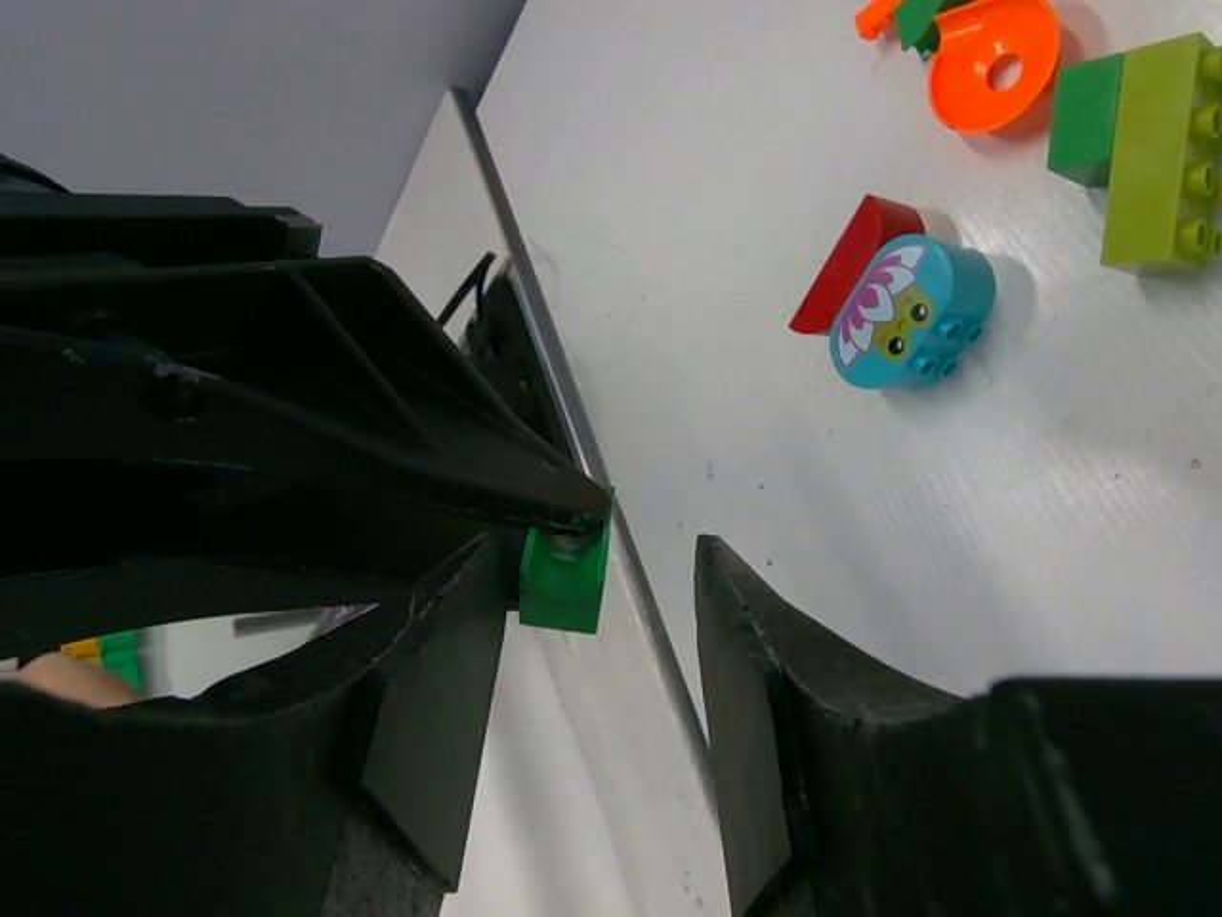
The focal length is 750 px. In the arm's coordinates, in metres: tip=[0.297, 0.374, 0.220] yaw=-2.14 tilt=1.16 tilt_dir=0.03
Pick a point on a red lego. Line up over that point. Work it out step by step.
Red lego: pixel (881, 220)
Spot straight below the gripper: (598, 548)
Gap right in the image ≈ -0.052 m (measured in the arm's xy plane; from this camera angle, the point appears right of the landing spot)
Gap up in the image ≈ 0.108 m
Image right, in the arm's axes = (cos(yaw), sin(yaw)) = (cos(-2.14), sin(-2.14)) = (-0.539, -0.842)
Image up, in the arm's axes = (-sin(yaw), cos(yaw)) = (0.842, -0.539)
Move = gap right × image right + gap up × image up = -0.052 × (-0.539, -0.842) + 0.108 × (0.842, -0.539) = (0.119, -0.014) m
Target = tip + move = (0.297, 0.374) + (0.119, -0.014) = (0.416, 0.360) m
Distance to move = √(0.119² + (-0.014)²) = 0.120 m
Lined up before the move (within 0.02 m)? 0.120 ≥ 0.02, so no
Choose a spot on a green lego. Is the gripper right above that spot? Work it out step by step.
Green lego: pixel (1169, 123)
Spot straight below the gripper: (598, 548)
Gap right in the image ≈ 0.045 m
Gap up in the image ≈ 0.113 m
Image right, in the arm's axes = (cos(yaw), sin(yaw)) = (cos(-2.14), sin(-2.14)) = (-0.539, -0.842)
Image up, in the arm's axes = (-sin(yaw), cos(yaw)) = (0.842, -0.539)
Move = gap right × image right + gap up × image up = 0.045 × (-0.539, -0.842) + 0.113 × (0.842, -0.539) = (0.071, -0.099) m
Target = tip + move = (0.297, 0.374) + (0.071, -0.099) = (0.368, 0.275) m
Distance to move = √(0.071² + (-0.099)²) = 0.122 m
Lined up (within 0.02 m)? 0.122 ≥ 0.02, so no
